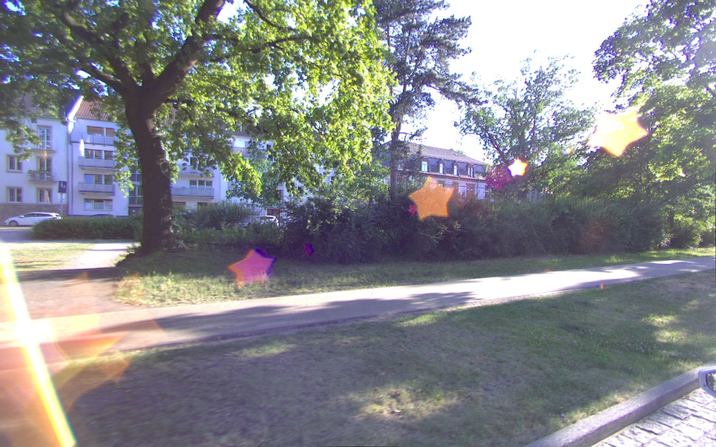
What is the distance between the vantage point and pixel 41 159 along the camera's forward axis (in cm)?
4500

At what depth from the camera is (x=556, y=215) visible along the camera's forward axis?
14951 mm

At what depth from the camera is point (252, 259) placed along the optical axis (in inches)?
349

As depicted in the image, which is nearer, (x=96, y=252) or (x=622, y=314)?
(x=622, y=314)

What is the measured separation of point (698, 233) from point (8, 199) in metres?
63.0

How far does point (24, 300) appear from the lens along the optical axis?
5.41 m

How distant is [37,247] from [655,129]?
79.4ft

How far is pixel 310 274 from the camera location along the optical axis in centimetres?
786

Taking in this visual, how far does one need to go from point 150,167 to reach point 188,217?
1581cm

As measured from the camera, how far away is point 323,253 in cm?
928

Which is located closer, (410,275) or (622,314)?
(622,314)

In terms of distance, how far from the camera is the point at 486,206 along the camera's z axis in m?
11.7

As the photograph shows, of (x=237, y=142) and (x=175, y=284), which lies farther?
(x=237, y=142)

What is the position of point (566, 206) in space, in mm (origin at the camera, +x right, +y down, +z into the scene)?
(8435, -795, 15083)

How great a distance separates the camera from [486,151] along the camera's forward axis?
5298cm

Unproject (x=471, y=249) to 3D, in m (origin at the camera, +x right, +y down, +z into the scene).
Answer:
(3.57, 0.70, 11.80)

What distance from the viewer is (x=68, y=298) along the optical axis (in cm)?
558

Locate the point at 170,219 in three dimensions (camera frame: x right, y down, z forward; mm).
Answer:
(-4771, -171, 9206)

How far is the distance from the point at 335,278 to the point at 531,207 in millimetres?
9233

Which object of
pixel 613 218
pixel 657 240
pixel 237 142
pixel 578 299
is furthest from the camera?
pixel 237 142

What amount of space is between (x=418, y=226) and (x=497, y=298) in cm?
414

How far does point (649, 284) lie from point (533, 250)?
5.78 meters

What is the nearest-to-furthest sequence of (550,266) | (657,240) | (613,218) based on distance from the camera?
(550,266) → (613,218) → (657,240)
